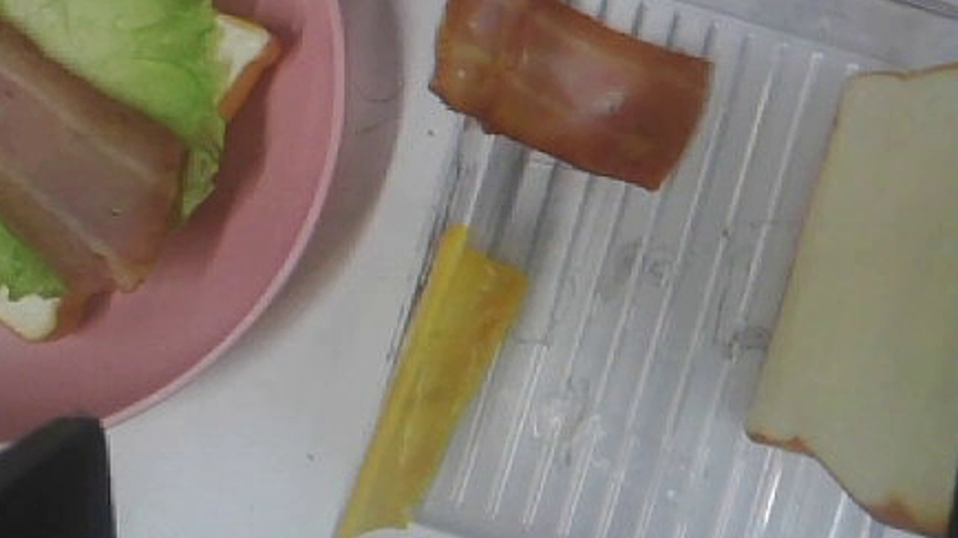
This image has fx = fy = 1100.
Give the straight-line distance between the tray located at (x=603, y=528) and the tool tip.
21.3 centimetres

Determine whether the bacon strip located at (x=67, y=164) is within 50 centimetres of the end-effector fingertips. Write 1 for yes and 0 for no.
1

